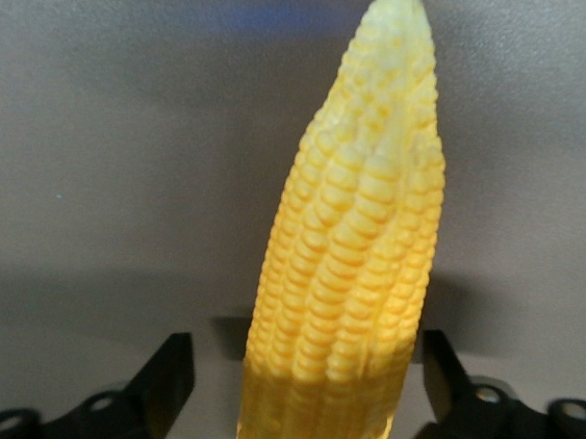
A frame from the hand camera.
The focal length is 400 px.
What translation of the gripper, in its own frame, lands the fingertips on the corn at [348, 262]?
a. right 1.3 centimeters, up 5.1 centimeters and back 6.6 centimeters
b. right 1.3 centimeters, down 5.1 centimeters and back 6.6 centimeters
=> a
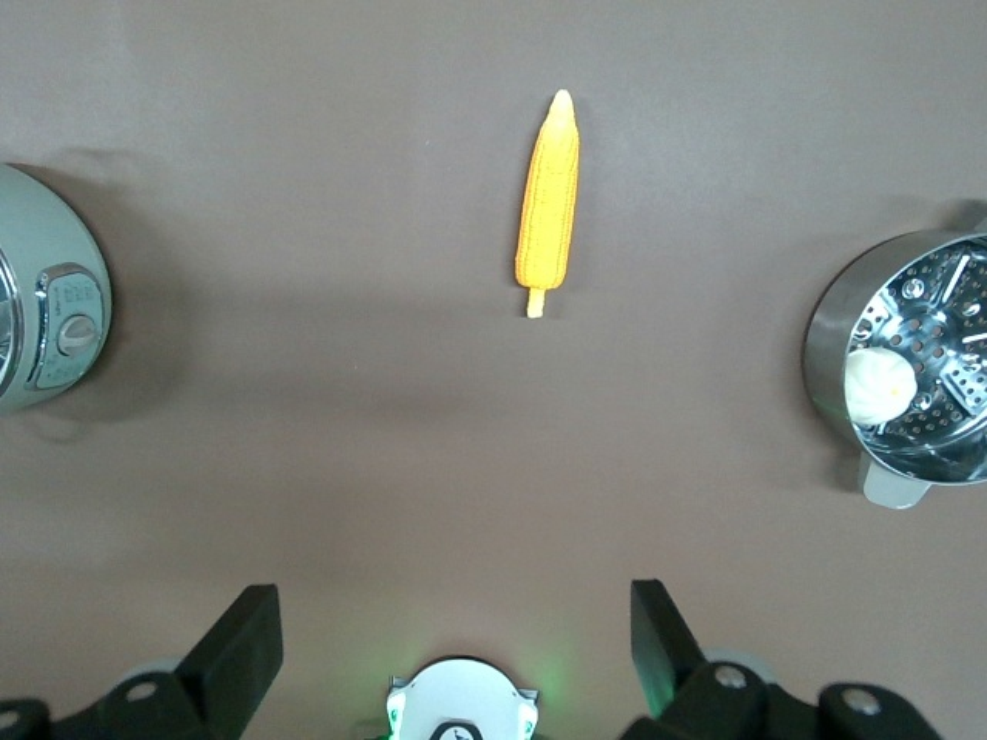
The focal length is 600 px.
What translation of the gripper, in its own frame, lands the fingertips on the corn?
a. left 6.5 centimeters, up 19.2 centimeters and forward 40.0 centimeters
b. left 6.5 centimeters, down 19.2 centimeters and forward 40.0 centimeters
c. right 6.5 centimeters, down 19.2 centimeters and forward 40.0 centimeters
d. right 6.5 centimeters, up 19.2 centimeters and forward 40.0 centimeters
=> d
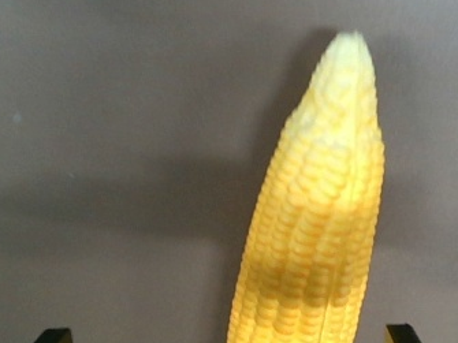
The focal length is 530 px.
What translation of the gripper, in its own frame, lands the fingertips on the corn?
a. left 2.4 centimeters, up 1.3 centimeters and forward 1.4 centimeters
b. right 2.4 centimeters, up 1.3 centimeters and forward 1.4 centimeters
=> b
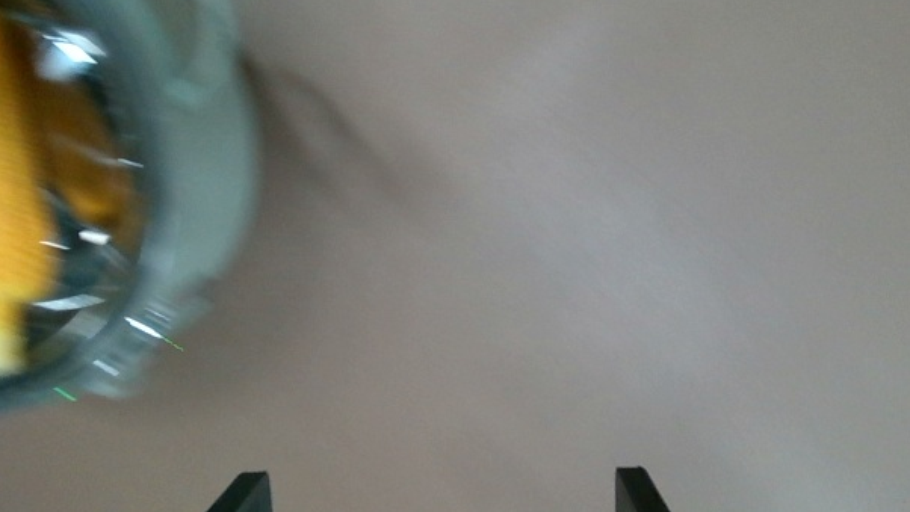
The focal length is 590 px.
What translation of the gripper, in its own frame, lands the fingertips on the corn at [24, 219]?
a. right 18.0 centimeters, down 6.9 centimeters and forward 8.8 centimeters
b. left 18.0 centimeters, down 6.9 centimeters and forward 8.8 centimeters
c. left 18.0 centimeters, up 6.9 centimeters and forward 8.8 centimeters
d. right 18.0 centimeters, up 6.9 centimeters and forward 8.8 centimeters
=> c
